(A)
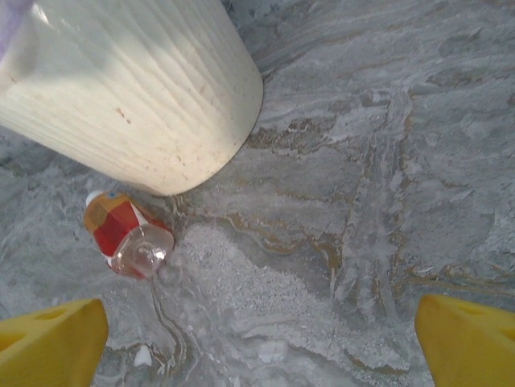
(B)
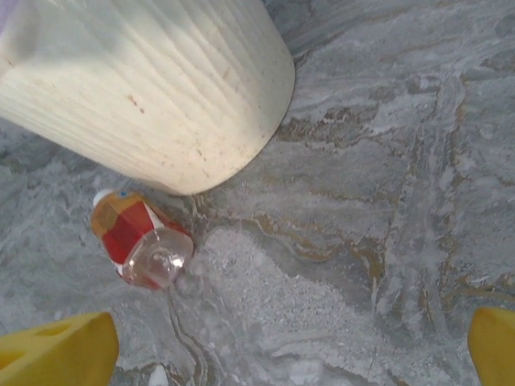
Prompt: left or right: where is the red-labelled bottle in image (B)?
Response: Left.

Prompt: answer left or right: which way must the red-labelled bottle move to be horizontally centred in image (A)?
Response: Right.

